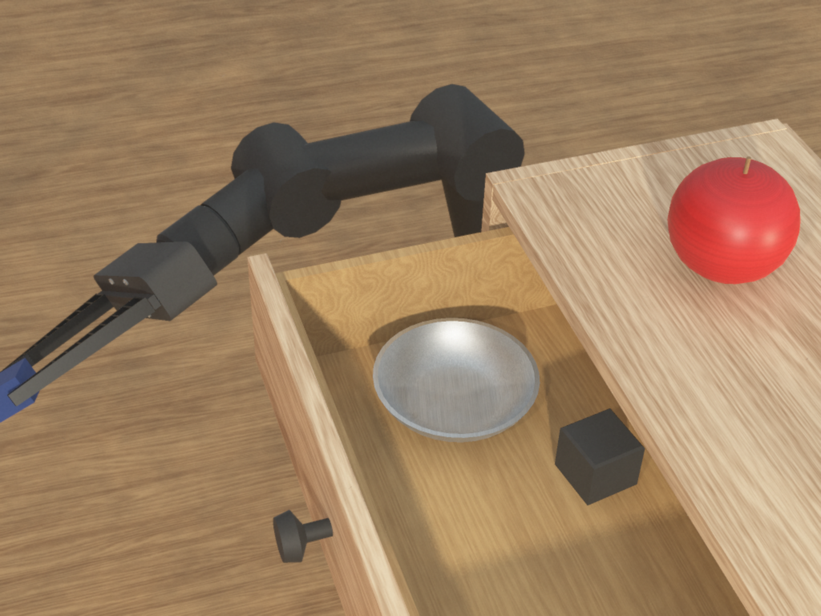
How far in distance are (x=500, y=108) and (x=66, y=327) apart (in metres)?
0.958

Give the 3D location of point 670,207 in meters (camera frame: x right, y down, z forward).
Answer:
(0.147, -0.057, 0.725)

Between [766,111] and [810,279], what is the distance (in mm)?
1135

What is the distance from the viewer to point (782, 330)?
2.328 feet

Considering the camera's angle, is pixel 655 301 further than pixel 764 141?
No

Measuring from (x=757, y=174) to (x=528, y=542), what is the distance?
0.240 metres

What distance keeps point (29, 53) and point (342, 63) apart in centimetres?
45.8

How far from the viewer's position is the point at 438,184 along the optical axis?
1.668m

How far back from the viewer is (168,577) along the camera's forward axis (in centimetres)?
121.0

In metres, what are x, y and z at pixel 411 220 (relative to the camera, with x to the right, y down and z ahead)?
(0.002, -0.110, 1.613)

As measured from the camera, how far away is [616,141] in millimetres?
1749

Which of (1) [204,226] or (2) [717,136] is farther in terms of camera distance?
(1) [204,226]

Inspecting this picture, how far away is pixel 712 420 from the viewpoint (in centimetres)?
65.8

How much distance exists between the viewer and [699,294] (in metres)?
0.730

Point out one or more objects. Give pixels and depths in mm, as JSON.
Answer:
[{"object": "cube", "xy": [599, 456], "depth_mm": 724}]

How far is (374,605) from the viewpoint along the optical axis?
0.599m

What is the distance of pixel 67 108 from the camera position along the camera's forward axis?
1776mm

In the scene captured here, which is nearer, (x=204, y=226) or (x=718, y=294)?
(x=718, y=294)
